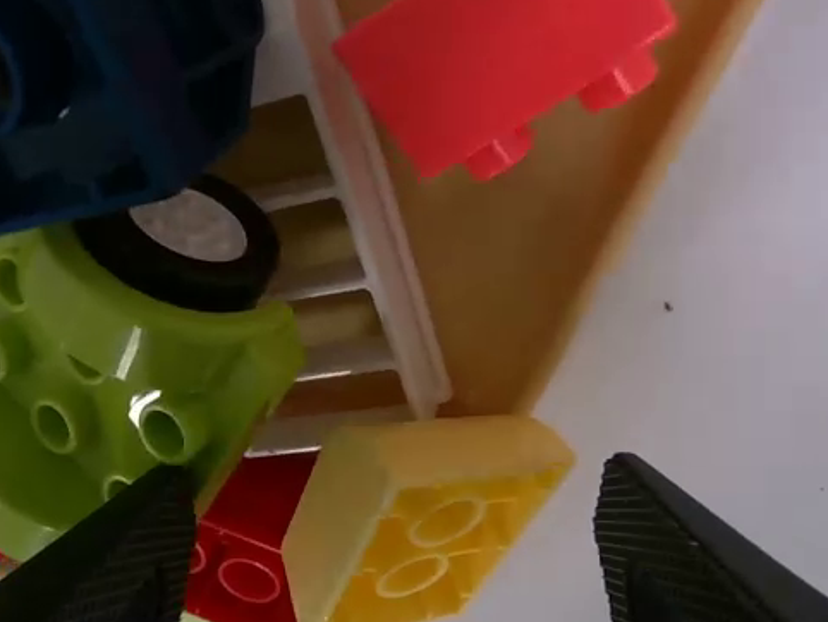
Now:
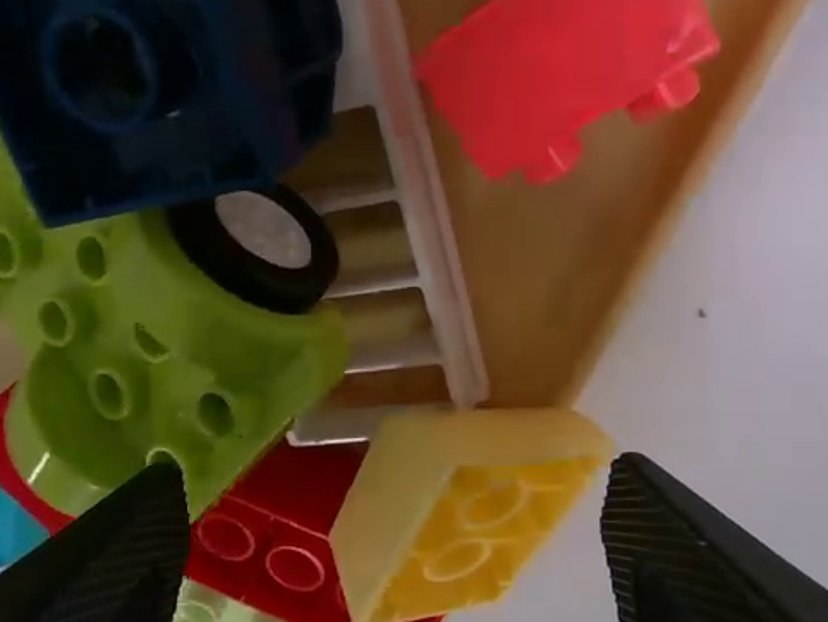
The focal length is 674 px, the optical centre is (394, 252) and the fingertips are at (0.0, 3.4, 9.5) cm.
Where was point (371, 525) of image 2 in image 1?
[317, 544]
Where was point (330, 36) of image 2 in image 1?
[248, 19]
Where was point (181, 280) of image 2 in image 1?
[101, 295]
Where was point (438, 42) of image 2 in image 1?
[362, 25]
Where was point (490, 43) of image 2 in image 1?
[421, 25]
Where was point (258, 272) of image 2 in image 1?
[187, 272]
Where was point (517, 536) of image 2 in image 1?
[478, 549]
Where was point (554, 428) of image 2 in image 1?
[510, 438]
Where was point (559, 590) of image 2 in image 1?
[533, 595]
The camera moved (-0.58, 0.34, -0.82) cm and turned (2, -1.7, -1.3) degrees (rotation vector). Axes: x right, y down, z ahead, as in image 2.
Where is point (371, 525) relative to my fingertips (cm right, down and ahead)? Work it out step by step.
Match in image 1: (317, 544)
Lens distortion: small
With the camera's turn undone = (317, 544) rotated by (-2, 1.7, 1.3) degrees = (329, 570)
Parallax in y = 570 - 525 = 45 px
Pixels from centre = 570 - 252 = 318 px
Depth = (focal length * move down - pixels from centre * move ahead) / parallax = (674 * 0.34 - 318 * (-0.82)) / 45 = (229.16 - (-260.76)) / 45 = 489.92 / 45 = 10.9 cm
Right of the camera = (x - centre x) * depth / focal length = (371 - 394) * 10.9 / 674 = -0.4 cm
Down from the camera = (y - centre y) * depth / focal length = (525 - 252) * 10.9 / 674 = 4.4 cm
Offset = (right, down, depth) - fingertips = (-0.4, 4.4, 10.9) - (0.0, 3.4, 9.5) = (-0.4, 1.0, 1.4) cm
Between the fingers? maybe
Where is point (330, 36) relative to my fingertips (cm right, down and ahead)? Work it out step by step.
Match in image 1: (248, 19)
Lens distortion: small
With the camera's turn undone = (248, 19) rotated by (-2, 1.7, 1.3) degrees = (275, 43)
Parallax in x = 275 - 330 = -55 px
Pixels from centre = 275 - 394 = -119 px
Depth = (focal length * move right - pixels from centre * move ahead) / parallax = (674 * (-0.58) - (-119) * (-0.82)) / (-55) = (-390.92 - 97.58) / (-55) = -488.5 / (-55) = 8.9 cm
Right of the camera = (x - centre x) * depth / focal length = (330 - 394) * 8.9 / 674 = -0.8 cm
Down from the camera = (y - centre y) * depth / focal length = (36 - 252) * 8.9 / 674 = -2.9 cm
Offset = (right, down, depth) - fingertips = (-0.8, -2.9, 8.9) - (0.0, 3.4, 9.5) = (-0.8, -6.3, -0.6) cm
Between the fingers? no
